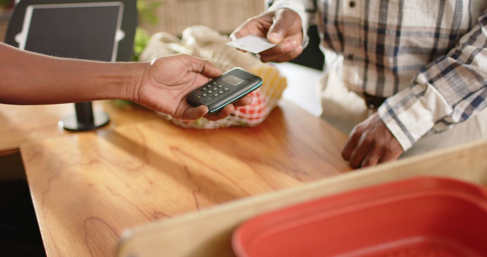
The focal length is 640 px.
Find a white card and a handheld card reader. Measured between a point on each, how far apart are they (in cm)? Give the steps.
White card: at (251, 43), depth ≈ 111.2 cm
Handheld card reader: at (225, 89), depth ≈ 104.7 cm
Offset in the image plane ≈ 9.5 cm
Depth offset = 111.2 − 104.7 = 6.5 cm
Distance = √(offset in the image plane² + depth offset²) = √(9.5² + 6.5²) = 11.5 cm
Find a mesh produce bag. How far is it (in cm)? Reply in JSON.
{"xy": [224, 62], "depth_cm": 120.5}
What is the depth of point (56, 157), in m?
1.099
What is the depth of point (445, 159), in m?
0.738
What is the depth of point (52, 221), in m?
0.931
